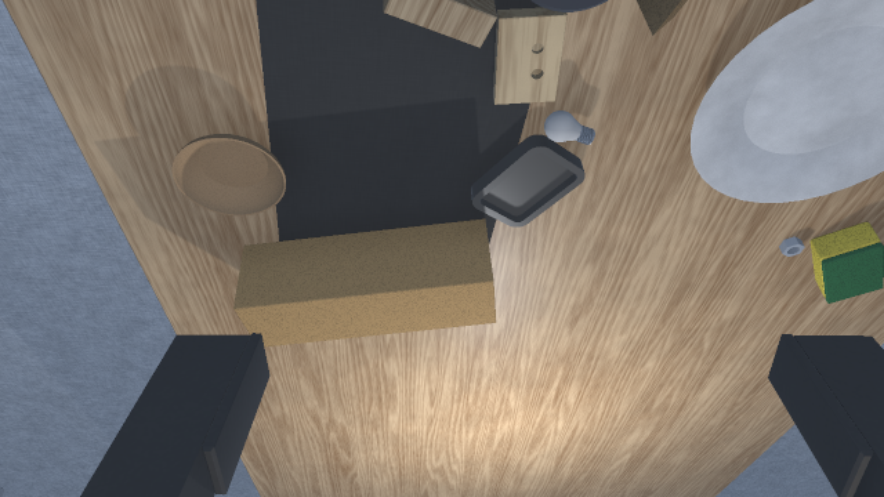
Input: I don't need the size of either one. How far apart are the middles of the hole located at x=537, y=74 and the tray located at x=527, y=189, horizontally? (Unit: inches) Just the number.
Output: 5
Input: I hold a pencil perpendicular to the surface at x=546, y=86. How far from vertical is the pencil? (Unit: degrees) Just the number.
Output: 0
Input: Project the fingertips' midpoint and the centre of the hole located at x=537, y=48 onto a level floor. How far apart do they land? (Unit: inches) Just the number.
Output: 7
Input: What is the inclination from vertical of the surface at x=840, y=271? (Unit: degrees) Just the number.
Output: 90
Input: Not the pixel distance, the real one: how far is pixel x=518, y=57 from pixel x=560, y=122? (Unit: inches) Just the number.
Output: 3
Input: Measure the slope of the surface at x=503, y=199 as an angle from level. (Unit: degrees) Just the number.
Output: 1
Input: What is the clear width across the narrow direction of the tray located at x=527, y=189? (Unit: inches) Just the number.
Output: 2
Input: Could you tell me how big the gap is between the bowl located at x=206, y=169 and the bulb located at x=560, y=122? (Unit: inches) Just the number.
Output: 8
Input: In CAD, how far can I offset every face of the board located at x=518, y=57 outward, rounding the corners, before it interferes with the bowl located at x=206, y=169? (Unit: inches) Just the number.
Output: 7
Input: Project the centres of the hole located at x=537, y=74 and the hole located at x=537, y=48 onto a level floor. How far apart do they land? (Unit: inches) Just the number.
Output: 1
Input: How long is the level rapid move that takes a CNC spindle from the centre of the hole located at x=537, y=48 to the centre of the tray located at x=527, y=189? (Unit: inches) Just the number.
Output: 6
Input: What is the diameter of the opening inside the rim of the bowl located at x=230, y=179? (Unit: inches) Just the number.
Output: 3
